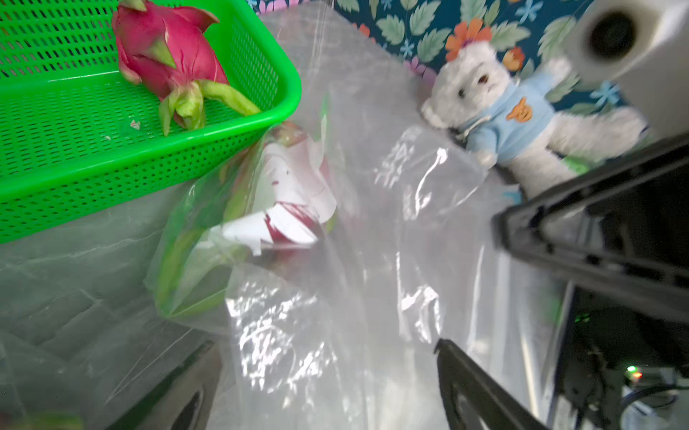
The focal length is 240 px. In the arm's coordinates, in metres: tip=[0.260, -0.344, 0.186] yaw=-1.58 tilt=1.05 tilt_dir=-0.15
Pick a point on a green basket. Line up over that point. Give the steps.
Green basket: pixel (80, 163)
Where the gripper would land: (294, 368)
Gap right in the image ~ -0.182 m
Gap up in the image ~ 0.124 m
Image right, in the arm's axes = (cos(yaw), sin(yaw)) = (cos(-1.58), sin(-1.58)) = (-0.009, -1.000)
Image up, in the arm's axes = (-sin(yaw), cos(yaw)) = (1.000, -0.009)
Move = gap right * image right + gap up * image up = -0.182 * (-0.009, -1.000) + 0.124 * (1.000, -0.009) = (0.126, 0.181) m
New position = tip + move = (0.260, -0.344) + (0.126, 0.181) = (0.386, -0.163) m
Distance to move = sqrt(0.126**2 + 0.181**2) = 0.221 m
Lined up before moving (within 0.02 m)? 0.221 >= 0.02, so no
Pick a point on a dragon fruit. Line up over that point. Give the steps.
Dragon fruit: pixel (166, 54)
Where the gripper would land: (294, 368)
Gap right in the image ~ -0.160 m
Gap up in the image ~ 0.256 m
Image right, in the arm's axes = (cos(yaw), sin(yaw)) = (cos(-1.58), sin(-1.58)) = (-0.009, -1.000)
Image up, in the arm's axes = (-sin(yaw), cos(yaw)) = (1.000, -0.009)
Move = gap right * image right + gap up * image up = -0.160 * (-0.009, -1.000) + 0.256 * (1.000, -0.009) = (0.257, 0.158) m
New position = tip + move = (0.260, -0.344) + (0.257, 0.158) = (0.517, -0.186) m
Distance to move = sqrt(0.257**2 + 0.158**2) = 0.302 m
Lined up before moving (within 0.02 m)? 0.302 >= 0.02, so no
